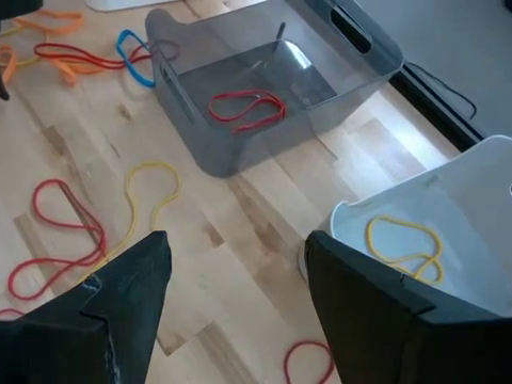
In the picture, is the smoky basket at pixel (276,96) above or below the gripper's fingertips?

above

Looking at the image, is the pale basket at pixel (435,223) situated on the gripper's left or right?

right

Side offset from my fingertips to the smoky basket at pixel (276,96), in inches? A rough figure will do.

right by 2 inches

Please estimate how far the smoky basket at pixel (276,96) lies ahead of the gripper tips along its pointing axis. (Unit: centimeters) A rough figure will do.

about 27 centimeters

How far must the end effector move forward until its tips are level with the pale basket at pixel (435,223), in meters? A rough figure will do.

about 0.20 meters

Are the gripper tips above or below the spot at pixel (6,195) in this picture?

below

